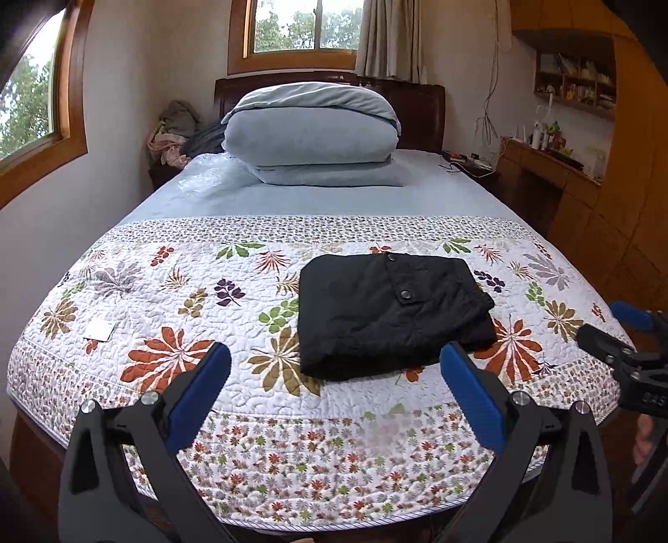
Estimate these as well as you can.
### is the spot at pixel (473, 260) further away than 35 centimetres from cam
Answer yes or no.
Yes.

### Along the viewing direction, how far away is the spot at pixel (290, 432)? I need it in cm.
29.0

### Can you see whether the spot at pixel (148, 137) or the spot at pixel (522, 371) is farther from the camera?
spot at pixel (148, 137)

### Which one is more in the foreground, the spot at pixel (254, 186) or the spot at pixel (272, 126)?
spot at pixel (272, 126)

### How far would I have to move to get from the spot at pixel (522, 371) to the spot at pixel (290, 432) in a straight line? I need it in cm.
40.3

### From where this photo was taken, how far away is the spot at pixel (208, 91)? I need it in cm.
151.7

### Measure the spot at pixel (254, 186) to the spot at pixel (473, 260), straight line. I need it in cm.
90.9

